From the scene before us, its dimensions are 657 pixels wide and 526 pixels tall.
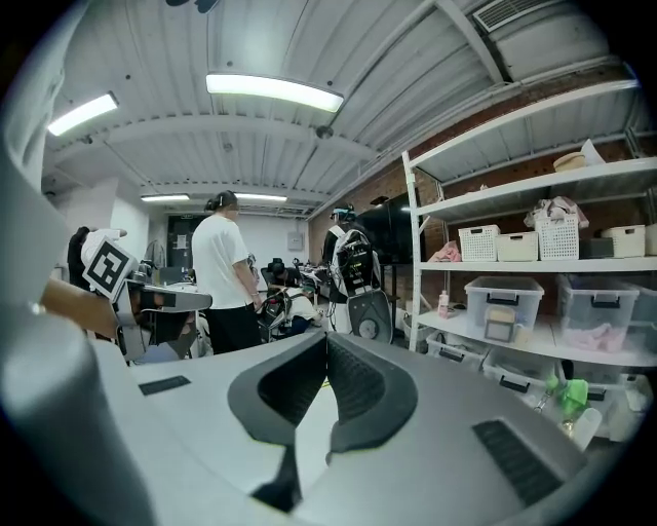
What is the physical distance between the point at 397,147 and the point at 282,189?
9.282 ft

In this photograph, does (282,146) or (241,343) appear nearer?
(241,343)

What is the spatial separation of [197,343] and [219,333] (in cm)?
84.3

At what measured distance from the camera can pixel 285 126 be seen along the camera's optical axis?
1602mm

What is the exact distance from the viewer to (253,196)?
3.08 meters

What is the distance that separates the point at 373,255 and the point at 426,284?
1.07m

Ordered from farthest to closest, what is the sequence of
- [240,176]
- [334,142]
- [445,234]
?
1. [240,176]
2. [334,142]
3. [445,234]

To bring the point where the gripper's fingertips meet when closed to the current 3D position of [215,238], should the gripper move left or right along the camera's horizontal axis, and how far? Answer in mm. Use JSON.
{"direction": "left", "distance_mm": 718}

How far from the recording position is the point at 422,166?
1.09 m

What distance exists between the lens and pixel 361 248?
1041mm

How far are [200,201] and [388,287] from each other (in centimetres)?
485.9

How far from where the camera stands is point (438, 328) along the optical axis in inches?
36.19

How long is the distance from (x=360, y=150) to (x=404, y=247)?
5.743 feet

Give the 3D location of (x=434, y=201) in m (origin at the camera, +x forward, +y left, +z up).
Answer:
(1.516, -1.186, 0.681)

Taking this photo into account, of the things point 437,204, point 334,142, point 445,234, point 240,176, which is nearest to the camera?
point 437,204

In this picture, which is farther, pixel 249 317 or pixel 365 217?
pixel 365 217

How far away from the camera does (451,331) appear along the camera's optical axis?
830mm

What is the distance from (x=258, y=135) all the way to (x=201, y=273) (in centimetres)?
213.5

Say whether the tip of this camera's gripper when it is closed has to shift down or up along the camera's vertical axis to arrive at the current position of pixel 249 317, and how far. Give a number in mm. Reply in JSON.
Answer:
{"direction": "down", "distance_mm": 341}

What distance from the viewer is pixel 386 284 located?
2.23 m

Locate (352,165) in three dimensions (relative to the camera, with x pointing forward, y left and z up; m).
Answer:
(2.741, -0.429, 1.869)

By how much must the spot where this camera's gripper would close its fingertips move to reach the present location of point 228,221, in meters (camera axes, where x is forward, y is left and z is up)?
(0.826, 0.691, 0.328)

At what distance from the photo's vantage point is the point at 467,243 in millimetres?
801

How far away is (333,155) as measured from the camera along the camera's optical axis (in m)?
2.43

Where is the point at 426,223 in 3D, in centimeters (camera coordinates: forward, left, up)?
(119.6, -82.5, 32.9)

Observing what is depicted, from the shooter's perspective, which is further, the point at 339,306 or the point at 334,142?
the point at 334,142

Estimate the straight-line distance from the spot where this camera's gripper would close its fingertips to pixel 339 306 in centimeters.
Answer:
108.4
